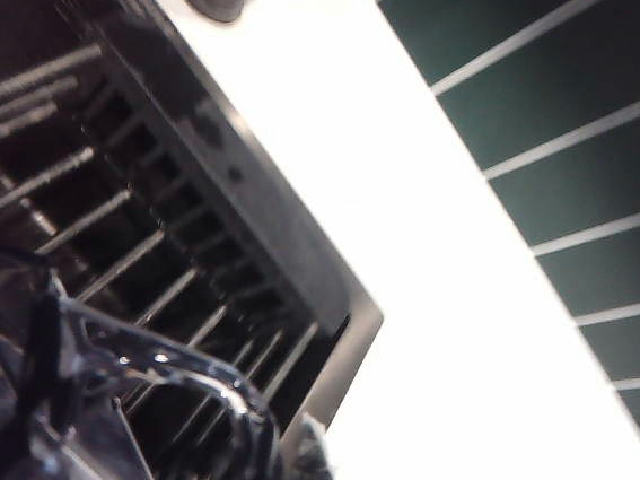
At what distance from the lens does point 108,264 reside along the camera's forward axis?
30.6 centimetres

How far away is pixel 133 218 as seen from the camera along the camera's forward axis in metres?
0.322

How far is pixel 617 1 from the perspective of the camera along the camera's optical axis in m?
0.295

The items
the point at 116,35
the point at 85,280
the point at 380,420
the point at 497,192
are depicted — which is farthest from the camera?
the point at 497,192

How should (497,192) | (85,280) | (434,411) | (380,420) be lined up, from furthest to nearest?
(497,192)
(434,411)
(380,420)
(85,280)

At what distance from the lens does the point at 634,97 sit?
12.55 inches

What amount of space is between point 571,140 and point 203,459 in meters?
0.305

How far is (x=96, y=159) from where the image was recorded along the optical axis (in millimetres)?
312

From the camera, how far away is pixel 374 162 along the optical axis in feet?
1.313

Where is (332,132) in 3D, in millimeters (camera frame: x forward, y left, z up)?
(374, -9, 78)

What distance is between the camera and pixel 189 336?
32.3cm

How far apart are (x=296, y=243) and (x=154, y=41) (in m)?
0.135

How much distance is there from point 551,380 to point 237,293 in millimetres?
310

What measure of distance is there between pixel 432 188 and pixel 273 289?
168 millimetres

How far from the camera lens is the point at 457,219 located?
1.350 ft

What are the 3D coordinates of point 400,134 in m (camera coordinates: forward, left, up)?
(0.391, -0.061, 0.080)

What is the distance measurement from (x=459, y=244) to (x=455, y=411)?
0.132m

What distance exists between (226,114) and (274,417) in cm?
17.0

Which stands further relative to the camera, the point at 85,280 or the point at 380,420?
the point at 380,420

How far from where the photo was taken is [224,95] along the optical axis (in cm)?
30.4

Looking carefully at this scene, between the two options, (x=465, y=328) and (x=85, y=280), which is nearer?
(x=85, y=280)

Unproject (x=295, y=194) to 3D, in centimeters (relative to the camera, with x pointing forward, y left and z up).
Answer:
(32.0, 1.6, 2.8)
